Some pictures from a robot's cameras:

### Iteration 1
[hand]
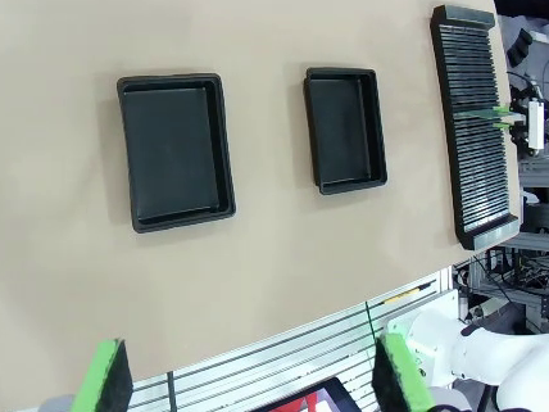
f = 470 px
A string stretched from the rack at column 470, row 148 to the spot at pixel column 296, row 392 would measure 0.60 meters.
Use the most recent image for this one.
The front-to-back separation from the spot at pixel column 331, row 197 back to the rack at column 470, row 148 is 0.14 meters.
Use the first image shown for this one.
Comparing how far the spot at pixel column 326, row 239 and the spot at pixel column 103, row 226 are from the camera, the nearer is the spot at pixel column 103, row 226.

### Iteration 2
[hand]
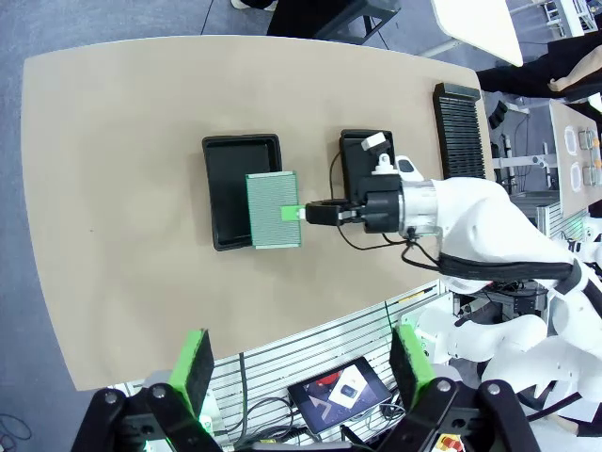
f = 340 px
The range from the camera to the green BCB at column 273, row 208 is 0.53 meters.
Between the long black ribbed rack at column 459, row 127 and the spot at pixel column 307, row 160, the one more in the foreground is the spot at pixel column 307, row 160.
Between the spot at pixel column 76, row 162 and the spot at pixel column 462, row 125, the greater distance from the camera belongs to the spot at pixel column 462, row 125.

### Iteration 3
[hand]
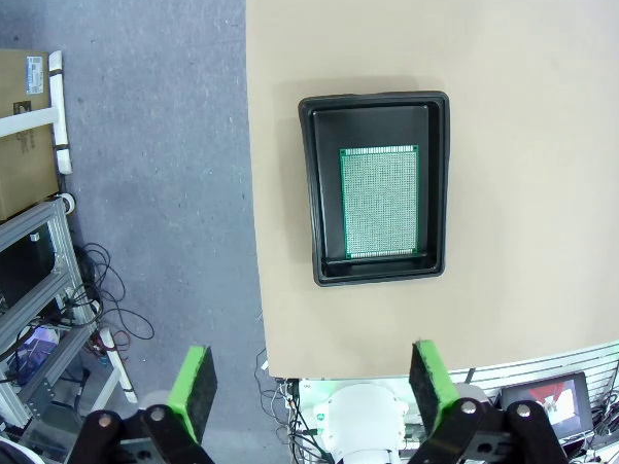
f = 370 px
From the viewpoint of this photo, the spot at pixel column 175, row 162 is 1.24 meters away.
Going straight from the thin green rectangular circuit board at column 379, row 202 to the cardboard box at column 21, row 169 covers 1.29 meters.

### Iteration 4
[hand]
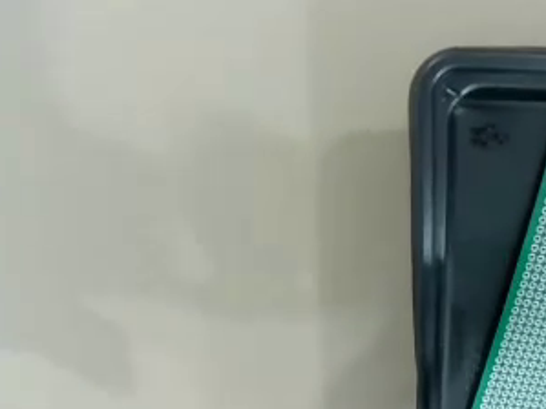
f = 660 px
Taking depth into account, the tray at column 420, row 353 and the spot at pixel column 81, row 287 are 0.09 meters apart.

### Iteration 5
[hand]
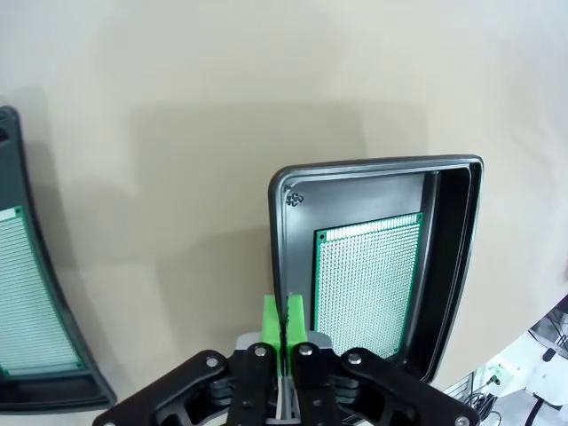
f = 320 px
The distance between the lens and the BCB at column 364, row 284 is 0.18 meters.
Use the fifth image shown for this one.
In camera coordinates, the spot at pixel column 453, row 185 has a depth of 0.16 meters.
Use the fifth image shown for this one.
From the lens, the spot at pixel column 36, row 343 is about 0.16 meters away.

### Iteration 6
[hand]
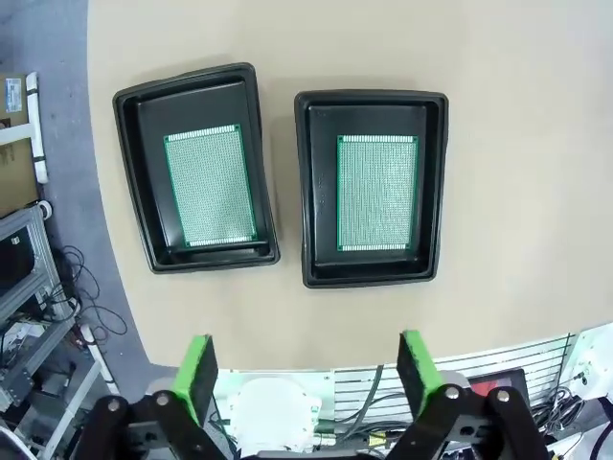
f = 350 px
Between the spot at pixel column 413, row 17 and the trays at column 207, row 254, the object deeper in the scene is the trays at column 207, row 254.
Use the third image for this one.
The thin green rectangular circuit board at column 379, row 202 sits 0.38 meters from the camera.
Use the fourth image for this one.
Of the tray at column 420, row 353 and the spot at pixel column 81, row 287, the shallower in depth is the tray at column 420, row 353.
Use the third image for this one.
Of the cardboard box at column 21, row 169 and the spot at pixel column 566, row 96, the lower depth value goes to the spot at pixel column 566, row 96.
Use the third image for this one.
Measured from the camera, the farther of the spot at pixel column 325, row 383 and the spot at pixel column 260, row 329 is the spot at pixel column 260, row 329.
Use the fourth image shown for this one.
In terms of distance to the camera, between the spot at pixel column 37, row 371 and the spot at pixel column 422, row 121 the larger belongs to the spot at pixel column 37, row 371.
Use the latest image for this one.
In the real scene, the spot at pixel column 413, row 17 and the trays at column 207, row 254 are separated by 0.32 meters, point to point.
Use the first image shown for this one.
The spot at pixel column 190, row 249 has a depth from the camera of 0.61 meters.
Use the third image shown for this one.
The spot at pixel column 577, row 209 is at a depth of 0.38 meters.
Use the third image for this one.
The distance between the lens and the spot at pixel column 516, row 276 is 0.41 meters.
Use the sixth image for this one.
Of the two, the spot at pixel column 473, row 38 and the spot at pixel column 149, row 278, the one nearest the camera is the spot at pixel column 473, row 38.
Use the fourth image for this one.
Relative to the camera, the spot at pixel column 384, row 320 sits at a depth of 0.17 meters.
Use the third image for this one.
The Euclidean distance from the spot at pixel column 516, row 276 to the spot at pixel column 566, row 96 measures 0.23 meters.
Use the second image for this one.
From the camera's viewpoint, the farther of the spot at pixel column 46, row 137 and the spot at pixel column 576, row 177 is the spot at pixel column 576, row 177.
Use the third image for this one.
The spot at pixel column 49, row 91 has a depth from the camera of 1.11 meters.
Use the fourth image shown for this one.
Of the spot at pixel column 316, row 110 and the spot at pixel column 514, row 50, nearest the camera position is the spot at pixel column 514, row 50.
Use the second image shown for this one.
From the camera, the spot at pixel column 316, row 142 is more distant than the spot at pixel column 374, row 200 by 0.18 meters.
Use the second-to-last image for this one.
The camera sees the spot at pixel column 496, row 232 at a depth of 0.30 meters.
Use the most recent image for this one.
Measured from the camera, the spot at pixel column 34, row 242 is 1.15 meters away.
